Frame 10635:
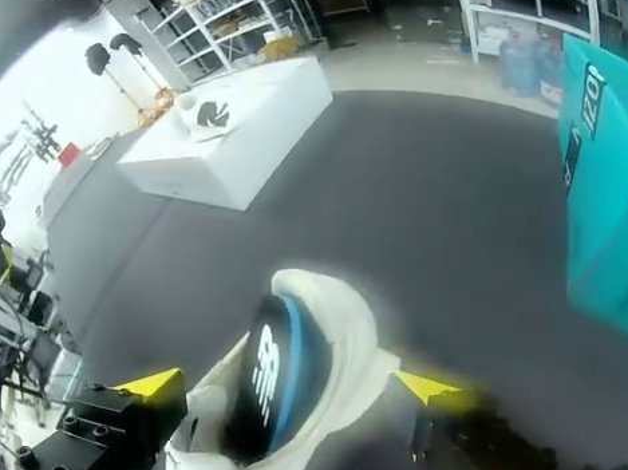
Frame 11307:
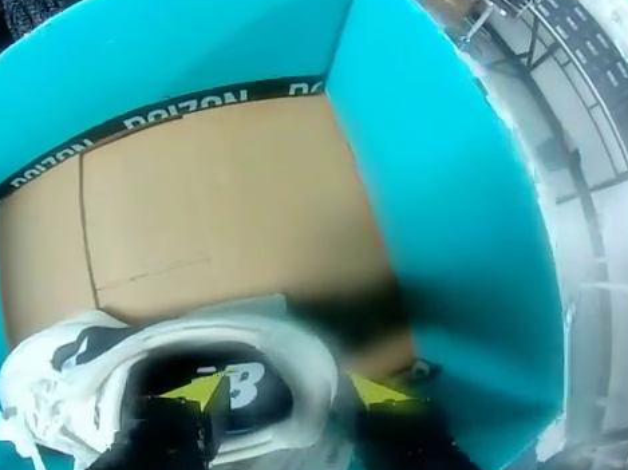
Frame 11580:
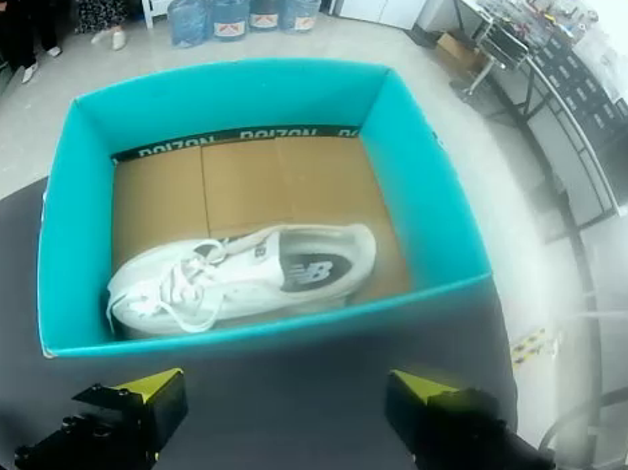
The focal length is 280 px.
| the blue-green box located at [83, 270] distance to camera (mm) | 221 |
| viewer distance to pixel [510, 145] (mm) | 1943 |
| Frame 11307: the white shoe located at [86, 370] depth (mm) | 94 |
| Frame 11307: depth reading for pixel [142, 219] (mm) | 205 |
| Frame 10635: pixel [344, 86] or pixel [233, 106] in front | pixel [233, 106] |
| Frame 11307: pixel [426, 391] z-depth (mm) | 167 |
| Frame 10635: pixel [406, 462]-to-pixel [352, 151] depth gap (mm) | 226 |
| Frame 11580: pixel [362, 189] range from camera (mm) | 416 |
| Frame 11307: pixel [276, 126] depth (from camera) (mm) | 241 |
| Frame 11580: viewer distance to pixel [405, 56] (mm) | 2019 |
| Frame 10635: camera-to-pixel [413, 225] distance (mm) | 277 |
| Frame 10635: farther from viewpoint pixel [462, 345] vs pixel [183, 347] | pixel [183, 347] |
